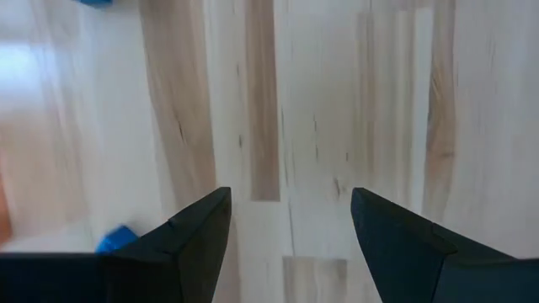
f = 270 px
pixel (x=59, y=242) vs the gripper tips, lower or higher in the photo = lower
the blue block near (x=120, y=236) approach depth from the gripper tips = 2.9 inches
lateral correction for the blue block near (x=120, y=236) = left
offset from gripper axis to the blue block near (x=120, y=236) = left 4.9 inches and down 2.9 inches
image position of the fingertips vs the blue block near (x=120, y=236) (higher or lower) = higher
